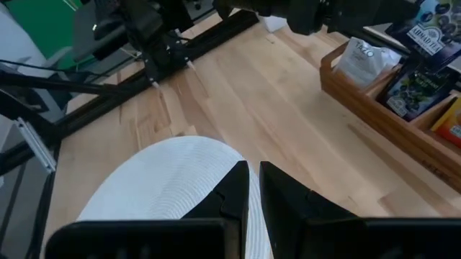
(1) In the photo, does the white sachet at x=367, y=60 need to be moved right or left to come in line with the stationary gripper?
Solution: Left.
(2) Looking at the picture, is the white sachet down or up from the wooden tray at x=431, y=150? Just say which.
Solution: Up.
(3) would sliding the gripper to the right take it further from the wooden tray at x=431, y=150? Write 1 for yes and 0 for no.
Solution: 0
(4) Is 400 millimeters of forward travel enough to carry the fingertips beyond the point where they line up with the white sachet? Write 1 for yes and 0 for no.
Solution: 1
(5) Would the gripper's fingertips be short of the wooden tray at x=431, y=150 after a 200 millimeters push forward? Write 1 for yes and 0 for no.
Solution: 0
